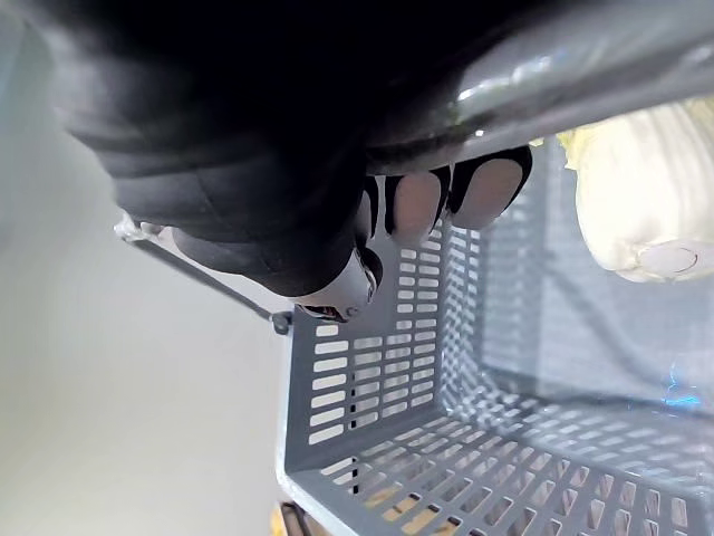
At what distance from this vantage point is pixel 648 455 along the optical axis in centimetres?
22.4

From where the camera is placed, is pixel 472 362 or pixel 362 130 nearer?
pixel 362 130

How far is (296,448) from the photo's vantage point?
269 mm

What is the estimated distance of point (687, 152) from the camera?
0.151 m

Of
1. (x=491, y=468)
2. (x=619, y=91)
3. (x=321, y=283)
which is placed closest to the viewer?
(x=619, y=91)

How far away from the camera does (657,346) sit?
227 millimetres

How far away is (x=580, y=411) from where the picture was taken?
25.7 cm

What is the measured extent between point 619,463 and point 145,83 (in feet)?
1.073

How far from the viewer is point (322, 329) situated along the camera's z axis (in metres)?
0.286

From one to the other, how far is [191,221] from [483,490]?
26.2 cm

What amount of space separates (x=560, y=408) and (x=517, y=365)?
0.044 meters

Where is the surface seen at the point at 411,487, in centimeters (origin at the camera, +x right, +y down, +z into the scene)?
(4.5, 14.7, 24.0)

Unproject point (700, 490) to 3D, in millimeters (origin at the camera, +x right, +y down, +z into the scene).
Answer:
(219, 131, 201)

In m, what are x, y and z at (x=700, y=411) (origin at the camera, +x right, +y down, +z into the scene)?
(0.225, 0.084, 0.210)

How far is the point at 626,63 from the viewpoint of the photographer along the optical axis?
44 mm

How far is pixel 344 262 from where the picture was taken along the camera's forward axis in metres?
0.084

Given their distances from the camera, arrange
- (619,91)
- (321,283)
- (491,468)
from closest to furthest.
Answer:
(619,91)
(321,283)
(491,468)

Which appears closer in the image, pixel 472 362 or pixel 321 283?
pixel 321 283

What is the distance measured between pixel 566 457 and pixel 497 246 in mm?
180

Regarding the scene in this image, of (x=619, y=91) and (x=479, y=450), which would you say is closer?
(x=619, y=91)

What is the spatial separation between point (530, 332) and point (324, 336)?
7.00 inches

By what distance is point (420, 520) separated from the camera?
207 mm

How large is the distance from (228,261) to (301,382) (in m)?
0.218
